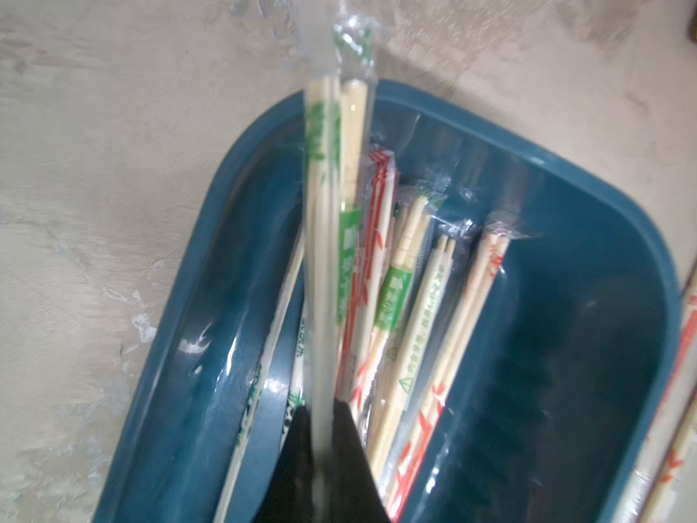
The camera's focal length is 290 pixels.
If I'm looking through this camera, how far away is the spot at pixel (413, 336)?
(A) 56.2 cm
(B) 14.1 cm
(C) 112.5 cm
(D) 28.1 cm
B
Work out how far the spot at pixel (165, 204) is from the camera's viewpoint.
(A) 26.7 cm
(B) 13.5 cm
B
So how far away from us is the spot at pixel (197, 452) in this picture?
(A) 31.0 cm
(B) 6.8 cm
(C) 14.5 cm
C
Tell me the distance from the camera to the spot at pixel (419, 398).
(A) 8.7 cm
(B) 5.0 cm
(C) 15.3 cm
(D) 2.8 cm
C
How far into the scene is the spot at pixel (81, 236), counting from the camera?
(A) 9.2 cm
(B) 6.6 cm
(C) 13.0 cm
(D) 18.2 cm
C
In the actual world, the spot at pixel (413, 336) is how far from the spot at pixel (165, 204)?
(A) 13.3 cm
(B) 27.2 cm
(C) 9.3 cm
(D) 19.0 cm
A
